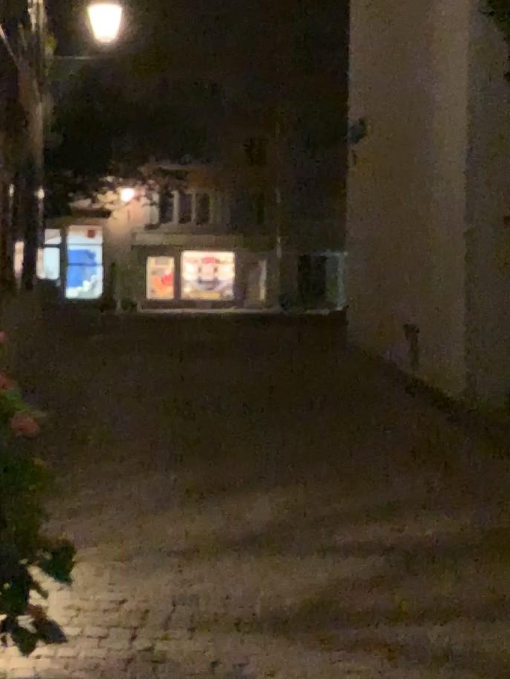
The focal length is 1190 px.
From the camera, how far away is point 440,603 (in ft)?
15.2

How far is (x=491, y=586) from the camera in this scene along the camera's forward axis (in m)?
4.83

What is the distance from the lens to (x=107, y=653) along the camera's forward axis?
404 centimetres

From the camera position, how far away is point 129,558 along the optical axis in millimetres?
5071
